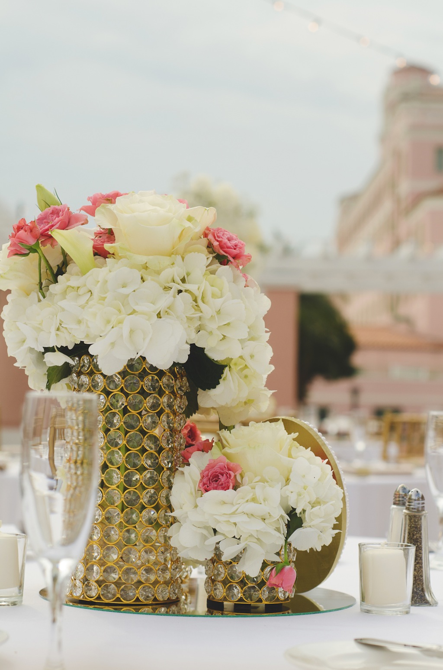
Measured across, the white flower arrangement @ (x=253, y=498) comes to 6.2 in.
Looking through the camera, the small crystal votive vase @ (x=386, y=577) is about 45.7 in away.
A ruler laid along the gold crystal beaded vase @ (x=133, y=484) would read about 9.3 in.
The longest measurement of the salt shaker @ (x=422, y=547) is around 4.6 in.
The 3D distance between the gold crystal beaded vase @ (x=133, y=484) and the pink carnation @ (x=57, y=221) comes to 10.3 in.
At its longest, the round gold mirror disc @ (x=330, y=553) measures roughly 6.3 in.
